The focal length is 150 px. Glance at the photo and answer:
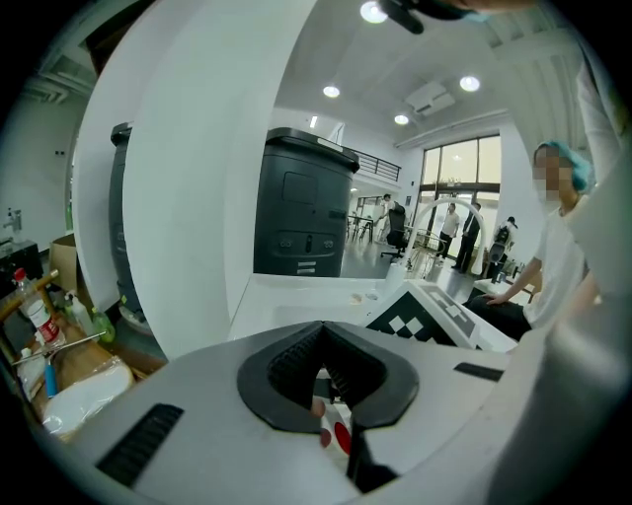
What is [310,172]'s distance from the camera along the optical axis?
0.614 metres

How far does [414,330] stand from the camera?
8.2 cm

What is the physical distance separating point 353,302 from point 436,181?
253.77 inches

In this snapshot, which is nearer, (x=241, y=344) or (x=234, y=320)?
(x=241, y=344)

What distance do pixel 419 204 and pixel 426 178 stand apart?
113.5cm

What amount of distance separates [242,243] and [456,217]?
5063 millimetres

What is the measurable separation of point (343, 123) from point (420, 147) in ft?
10.749

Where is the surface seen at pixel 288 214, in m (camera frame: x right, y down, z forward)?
(-0.132, -0.158, 0.630)

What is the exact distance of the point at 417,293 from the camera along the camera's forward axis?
9.2cm

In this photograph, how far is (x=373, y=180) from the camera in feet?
18.386

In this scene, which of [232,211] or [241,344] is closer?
[241,344]

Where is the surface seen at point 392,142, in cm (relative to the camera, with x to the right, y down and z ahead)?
(303.3, -449.4, 501.2)

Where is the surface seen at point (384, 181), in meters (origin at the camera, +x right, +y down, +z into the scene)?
(2.757, -2.909, 5.677)

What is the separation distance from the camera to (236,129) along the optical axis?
6.11 inches

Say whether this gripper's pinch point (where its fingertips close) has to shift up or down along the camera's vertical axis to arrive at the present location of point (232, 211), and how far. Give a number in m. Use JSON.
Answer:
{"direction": "up", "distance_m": 0.116}

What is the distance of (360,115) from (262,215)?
20.720ft

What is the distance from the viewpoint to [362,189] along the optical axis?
5.635 m

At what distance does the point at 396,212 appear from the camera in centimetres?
275.6

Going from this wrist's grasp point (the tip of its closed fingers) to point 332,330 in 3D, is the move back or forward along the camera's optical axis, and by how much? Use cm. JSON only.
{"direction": "back", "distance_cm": 2.1}

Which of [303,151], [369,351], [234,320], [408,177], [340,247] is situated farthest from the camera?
[408,177]

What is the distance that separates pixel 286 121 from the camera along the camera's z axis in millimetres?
4485

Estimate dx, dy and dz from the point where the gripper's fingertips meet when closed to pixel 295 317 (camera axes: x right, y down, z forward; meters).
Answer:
(-0.066, 0.111, 0.238)

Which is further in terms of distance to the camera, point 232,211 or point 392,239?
point 392,239

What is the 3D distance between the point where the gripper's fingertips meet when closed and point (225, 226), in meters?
0.187

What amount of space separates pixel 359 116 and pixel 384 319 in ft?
21.946

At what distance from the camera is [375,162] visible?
5378 millimetres

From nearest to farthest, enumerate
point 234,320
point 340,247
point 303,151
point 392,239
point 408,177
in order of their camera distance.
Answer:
1. point 234,320
2. point 303,151
3. point 340,247
4. point 392,239
5. point 408,177
